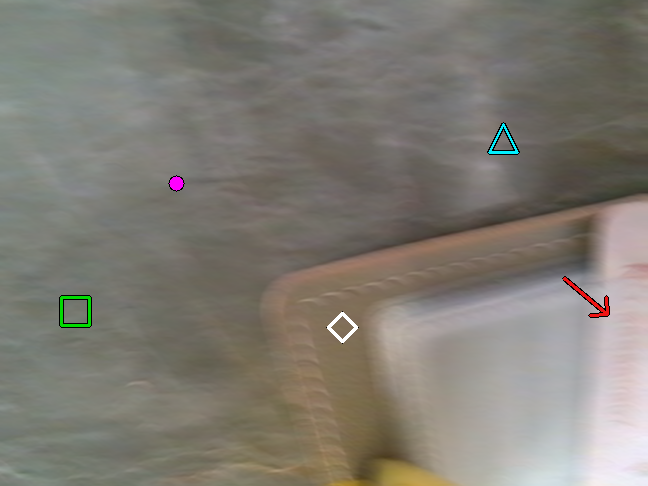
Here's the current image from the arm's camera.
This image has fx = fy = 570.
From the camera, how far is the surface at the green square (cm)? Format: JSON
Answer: {"estimate_cm": 8.3}
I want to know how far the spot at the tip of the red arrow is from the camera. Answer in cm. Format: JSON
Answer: {"estimate_cm": 7.4}
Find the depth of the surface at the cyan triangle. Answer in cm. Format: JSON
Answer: {"estimate_cm": 7.8}
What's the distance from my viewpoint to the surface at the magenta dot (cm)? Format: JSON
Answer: {"estimate_cm": 7.7}
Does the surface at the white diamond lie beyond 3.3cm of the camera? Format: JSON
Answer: {"estimate": true}
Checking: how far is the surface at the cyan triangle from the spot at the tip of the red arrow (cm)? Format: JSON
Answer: {"estimate_cm": 2.8}
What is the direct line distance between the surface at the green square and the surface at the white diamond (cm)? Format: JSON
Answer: {"estimate_cm": 3.8}
